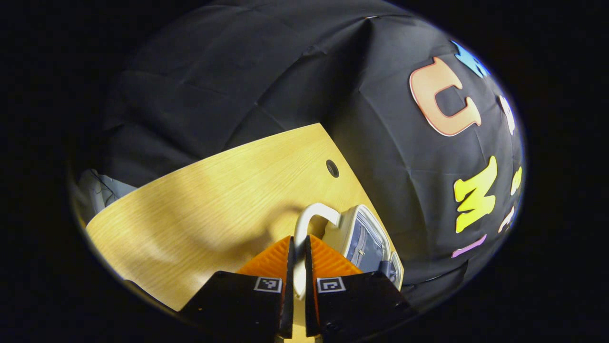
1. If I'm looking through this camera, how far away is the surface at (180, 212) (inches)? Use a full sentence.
In camera coordinates, the surface at (180, 212) has a depth of 3.4 in.
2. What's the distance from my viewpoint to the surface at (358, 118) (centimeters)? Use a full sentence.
The surface at (358, 118) sits 37.7 cm from the camera.
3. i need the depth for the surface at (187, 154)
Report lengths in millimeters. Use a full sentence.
From the viewpoint of this photo, the surface at (187, 154) is 383 mm away.
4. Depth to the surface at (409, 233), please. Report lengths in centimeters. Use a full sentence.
From the viewpoint of this photo, the surface at (409, 233) is 46.9 cm away.
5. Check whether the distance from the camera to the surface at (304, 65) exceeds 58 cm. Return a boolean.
false
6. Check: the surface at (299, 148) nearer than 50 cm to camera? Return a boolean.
true
